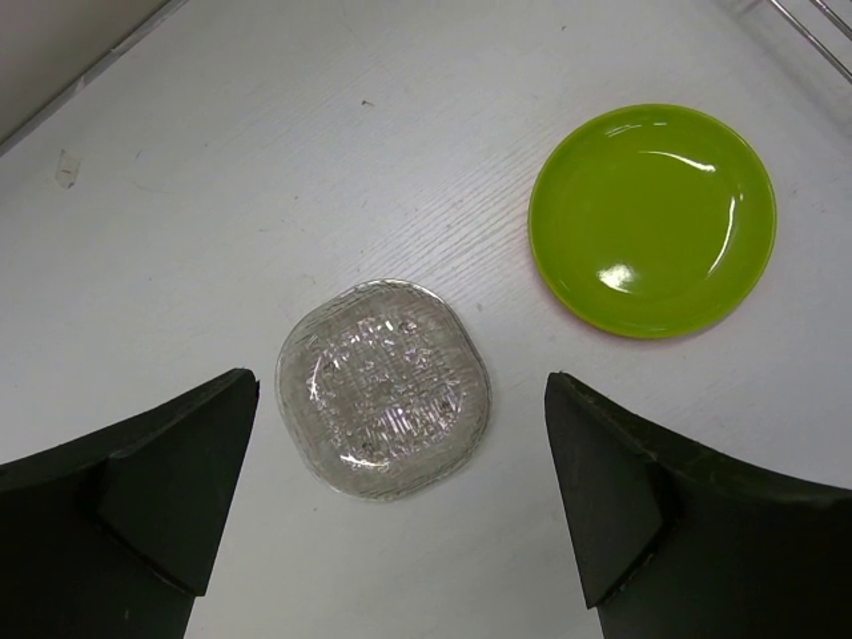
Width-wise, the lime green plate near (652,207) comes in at 6 in.
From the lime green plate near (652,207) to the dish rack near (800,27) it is 6 in.
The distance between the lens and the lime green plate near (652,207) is 14 in.
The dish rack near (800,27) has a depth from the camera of 13 in.
